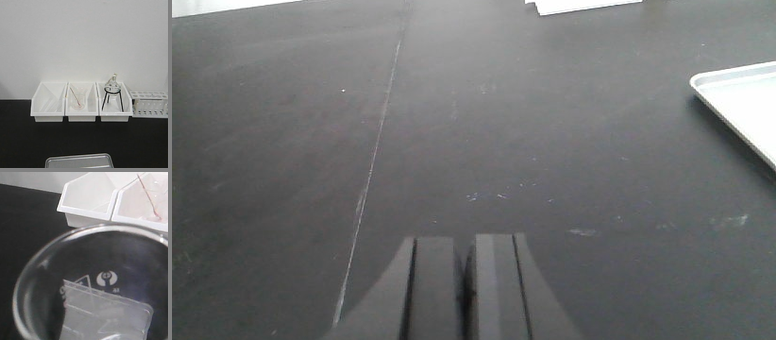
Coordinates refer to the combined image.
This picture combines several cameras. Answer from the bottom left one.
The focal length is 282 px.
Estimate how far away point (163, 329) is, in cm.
10.8
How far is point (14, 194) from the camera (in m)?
1.01
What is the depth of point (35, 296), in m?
0.10
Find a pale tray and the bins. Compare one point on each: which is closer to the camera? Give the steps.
Pale tray: at (106, 324), depth ~ 12.4 cm
Bins: at (162, 212), depth ~ 74.7 cm
Comparison: 12.4 < 74.7
Answer: pale tray
